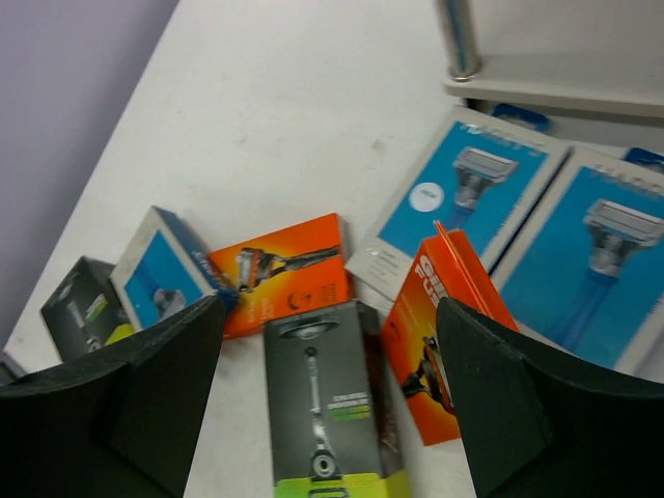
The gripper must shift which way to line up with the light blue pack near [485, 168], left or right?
right

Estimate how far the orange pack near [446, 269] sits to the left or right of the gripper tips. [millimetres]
62 mm to the right

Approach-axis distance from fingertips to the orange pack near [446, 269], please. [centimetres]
approximately 4.2 cm

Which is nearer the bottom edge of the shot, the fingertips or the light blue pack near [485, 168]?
the fingertips

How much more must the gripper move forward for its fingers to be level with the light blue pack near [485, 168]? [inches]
approximately 7.8 in

